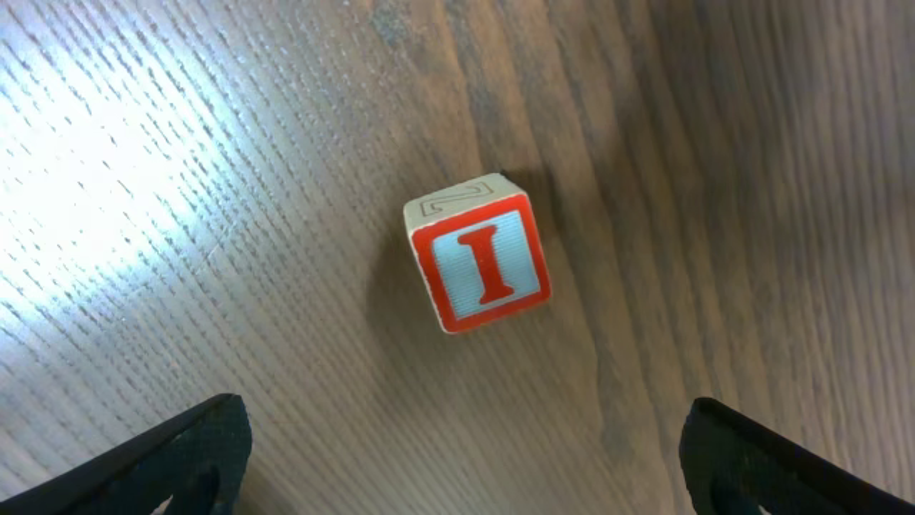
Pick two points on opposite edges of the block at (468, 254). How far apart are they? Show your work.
Physical size ≈ 3.0 cm
Edges: (420, 272), (536, 231)
Apparent size = √((536 − 420)² + (272 − 231)²) = 123 px
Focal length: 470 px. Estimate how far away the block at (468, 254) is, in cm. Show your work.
Distance from the camera = focal length × physical size ÷ apparent size = 470 × 3.0 ÷ 123 = 11.5 cm
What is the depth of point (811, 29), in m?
0.14
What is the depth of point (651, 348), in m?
0.17
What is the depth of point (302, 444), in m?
0.16
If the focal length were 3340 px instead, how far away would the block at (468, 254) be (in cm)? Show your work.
Distance from the camera = focal length × physical size ÷ apparent size = 3340 × 3.0 ÷ 123 = 81.5 cm
